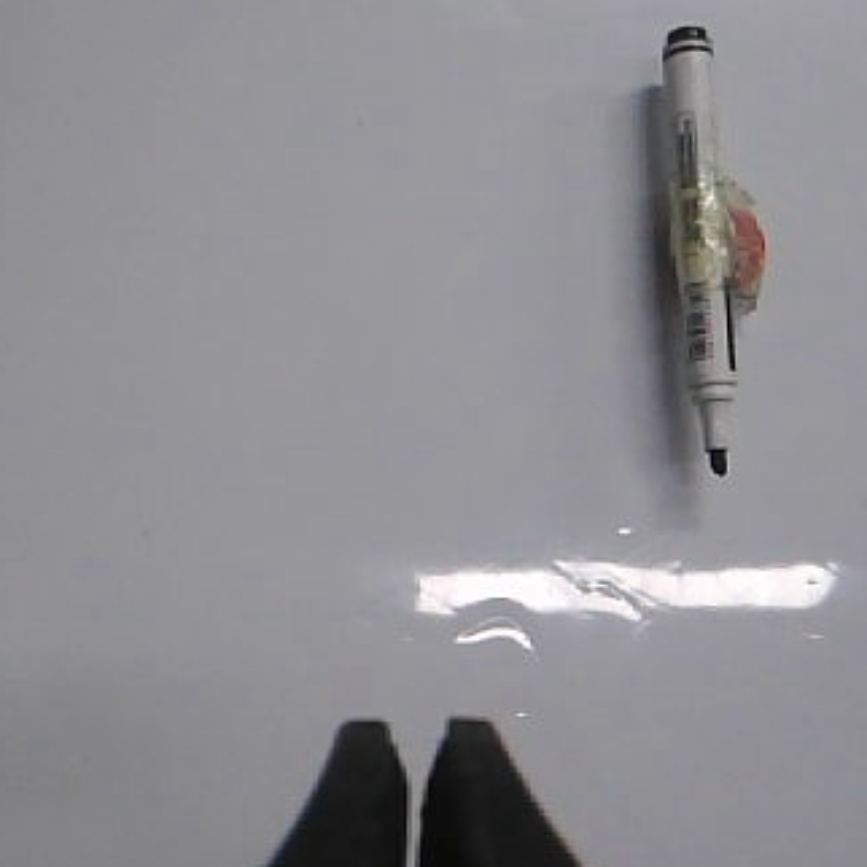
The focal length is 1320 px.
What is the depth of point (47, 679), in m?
0.383
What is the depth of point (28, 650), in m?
0.384
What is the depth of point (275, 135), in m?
0.415
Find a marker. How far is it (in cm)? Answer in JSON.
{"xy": [698, 203], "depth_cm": 39.4}
